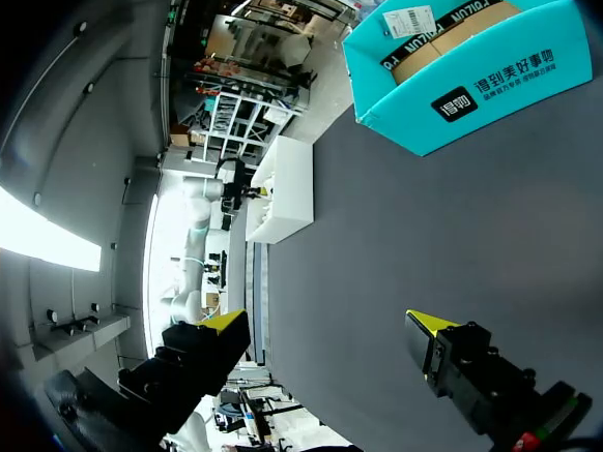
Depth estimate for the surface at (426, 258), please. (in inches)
12.4

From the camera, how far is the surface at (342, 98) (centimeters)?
221.4

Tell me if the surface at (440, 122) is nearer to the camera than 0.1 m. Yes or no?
No

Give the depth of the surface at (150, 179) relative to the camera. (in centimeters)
427.7

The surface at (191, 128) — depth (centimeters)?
341.9

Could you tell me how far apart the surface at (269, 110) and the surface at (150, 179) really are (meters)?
3.380

